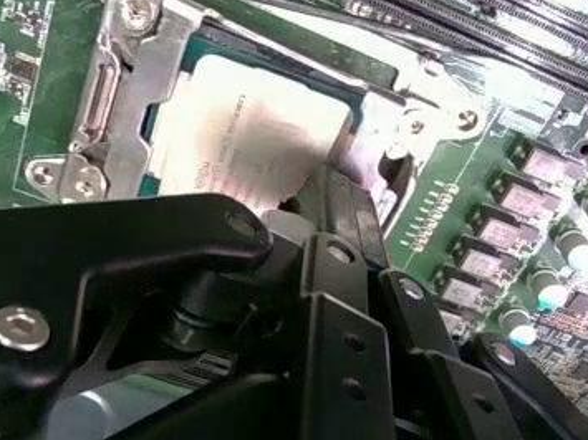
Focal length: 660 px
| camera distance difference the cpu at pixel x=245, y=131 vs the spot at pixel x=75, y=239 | 6.8 cm |
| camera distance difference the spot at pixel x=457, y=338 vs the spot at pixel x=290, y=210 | 4.2 cm |
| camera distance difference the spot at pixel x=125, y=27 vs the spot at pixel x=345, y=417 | 7.2 cm |
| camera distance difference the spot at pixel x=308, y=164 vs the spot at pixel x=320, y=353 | 7.5 cm |
